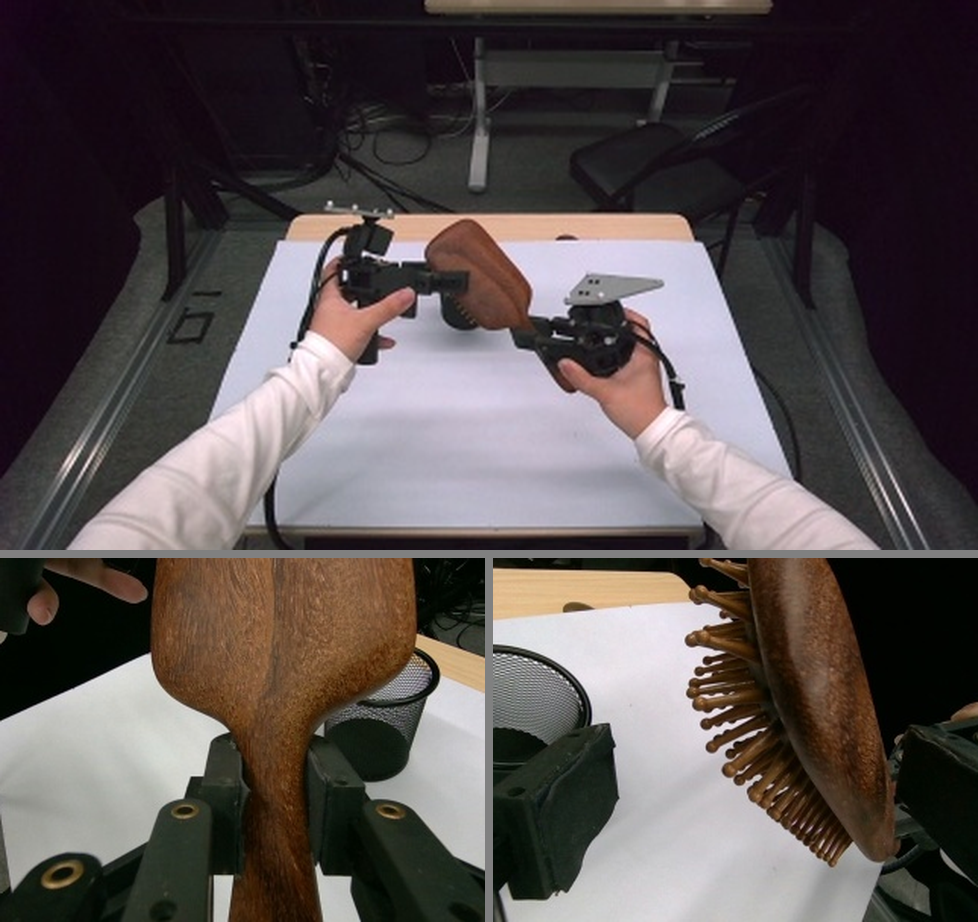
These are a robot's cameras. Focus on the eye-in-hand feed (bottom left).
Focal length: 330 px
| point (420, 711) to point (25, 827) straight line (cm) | 38 |
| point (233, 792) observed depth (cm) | 6 |
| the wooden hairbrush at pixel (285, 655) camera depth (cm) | 7 |
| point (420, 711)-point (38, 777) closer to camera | point (420, 711) |
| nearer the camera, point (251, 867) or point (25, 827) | point (251, 867) |
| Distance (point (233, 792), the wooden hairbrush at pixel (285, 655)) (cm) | 3 |
